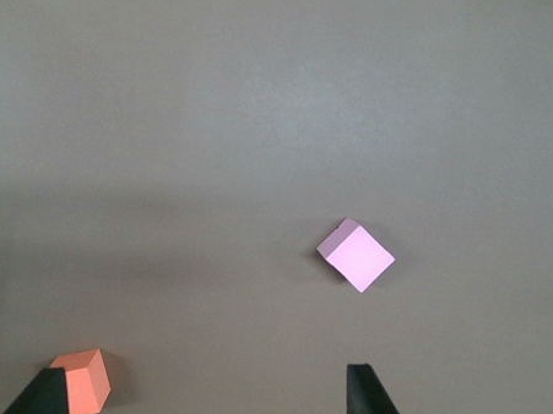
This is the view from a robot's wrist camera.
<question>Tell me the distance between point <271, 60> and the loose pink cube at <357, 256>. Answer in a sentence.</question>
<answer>It's about 26.7 centimeters.</answer>
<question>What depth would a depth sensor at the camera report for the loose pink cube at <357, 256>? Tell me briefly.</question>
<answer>Somewhere near 58.1 centimeters.</answer>
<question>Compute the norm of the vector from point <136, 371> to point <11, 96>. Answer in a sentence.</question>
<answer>It's about 40.0 centimeters.</answer>
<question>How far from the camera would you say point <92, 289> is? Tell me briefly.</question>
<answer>61.8 centimeters or so.</answer>
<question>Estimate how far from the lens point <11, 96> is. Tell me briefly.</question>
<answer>57.6 centimeters.</answer>
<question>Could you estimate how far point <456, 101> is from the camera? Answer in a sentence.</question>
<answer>The camera is 62.8 centimeters from point <456, 101>.</answer>
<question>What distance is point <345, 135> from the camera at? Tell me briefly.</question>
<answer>About 62.1 centimeters from the camera.</answer>
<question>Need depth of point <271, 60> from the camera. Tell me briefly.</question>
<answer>Estimated at 60.0 centimeters.</answer>
